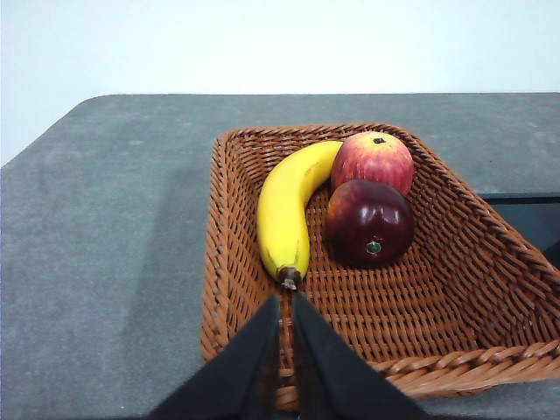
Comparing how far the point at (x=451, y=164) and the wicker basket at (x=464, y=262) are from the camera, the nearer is the wicker basket at (x=464, y=262).
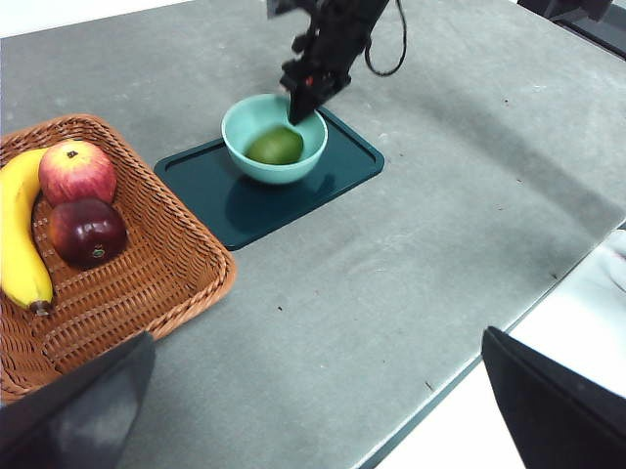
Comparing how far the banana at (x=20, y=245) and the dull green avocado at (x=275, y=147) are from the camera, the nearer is the banana.
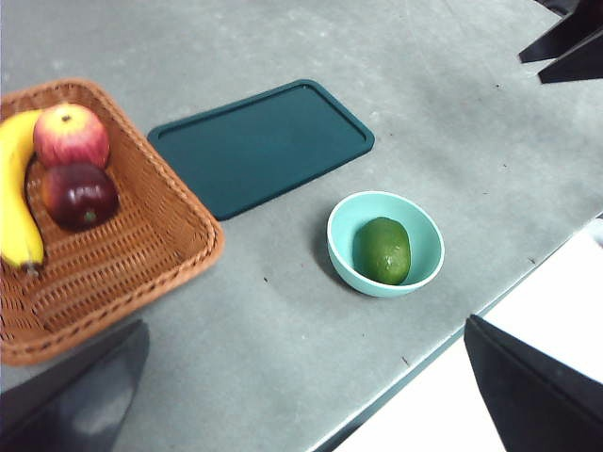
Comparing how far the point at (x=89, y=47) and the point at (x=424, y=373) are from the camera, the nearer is the point at (x=424, y=373).
